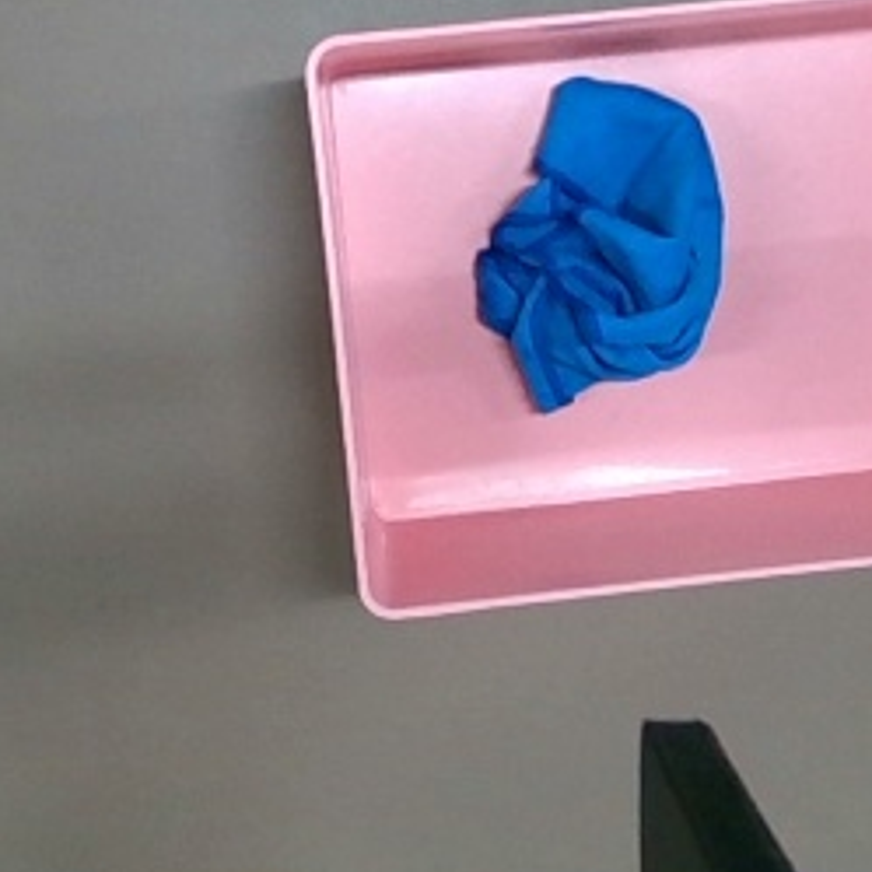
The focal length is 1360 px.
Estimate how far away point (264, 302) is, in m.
0.643
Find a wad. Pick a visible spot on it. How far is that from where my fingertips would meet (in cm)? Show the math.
Where the fingertips would meet: pixel (241, 751), depth ~ 16.4 cm
Wad: pixel (614, 239), depth ~ 58.6 cm
Ahead = object depth - fingertip depth = 58.6 - 16.4 = 42.2 cm
Right of the fingertips ~ 13.3 cm
Down from the fingertips ~ -6.7 cm
Distance = sqrt(ahead**2 + right**2 + down**2) = sqrt(42.2**2 + 13.3**2 + (-6.7)**2) = 44.8 cm
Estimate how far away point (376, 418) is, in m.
0.649
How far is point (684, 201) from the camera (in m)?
0.591
